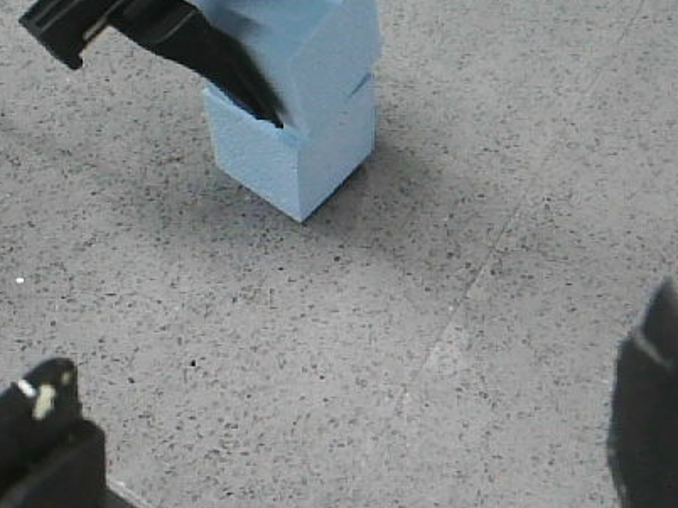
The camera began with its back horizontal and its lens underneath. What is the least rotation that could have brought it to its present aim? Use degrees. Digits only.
36

